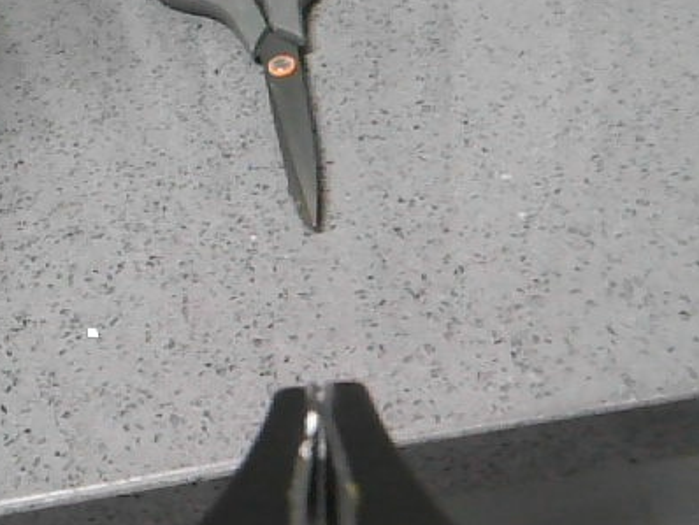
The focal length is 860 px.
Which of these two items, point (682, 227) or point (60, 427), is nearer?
point (60, 427)

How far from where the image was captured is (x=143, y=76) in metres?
0.347

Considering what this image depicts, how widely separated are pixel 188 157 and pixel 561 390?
157 millimetres

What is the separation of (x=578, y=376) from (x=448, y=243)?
0.196ft

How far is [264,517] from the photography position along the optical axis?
0.082 metres

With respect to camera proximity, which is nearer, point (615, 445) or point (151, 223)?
point (615, 445)

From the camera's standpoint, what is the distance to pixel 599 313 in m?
0.257

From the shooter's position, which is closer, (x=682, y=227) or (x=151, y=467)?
(x=151, y=467)

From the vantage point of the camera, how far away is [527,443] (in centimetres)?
24.5

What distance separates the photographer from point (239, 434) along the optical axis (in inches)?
9.50

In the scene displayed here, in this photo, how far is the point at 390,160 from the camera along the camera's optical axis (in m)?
0.305

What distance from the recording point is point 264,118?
325 millimetres

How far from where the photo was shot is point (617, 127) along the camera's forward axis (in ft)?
1.003

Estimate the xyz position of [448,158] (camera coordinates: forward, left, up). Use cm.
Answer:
(30.3, -3.5, 3.7)

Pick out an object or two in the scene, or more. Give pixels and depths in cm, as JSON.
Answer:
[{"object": "scissors", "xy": [262, 21], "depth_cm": 34.8}]

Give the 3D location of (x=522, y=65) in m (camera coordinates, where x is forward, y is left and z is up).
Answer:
(0.332, -0.067, 0.076)

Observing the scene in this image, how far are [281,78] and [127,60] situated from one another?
7.4 cm

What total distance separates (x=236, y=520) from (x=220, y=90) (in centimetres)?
27.5
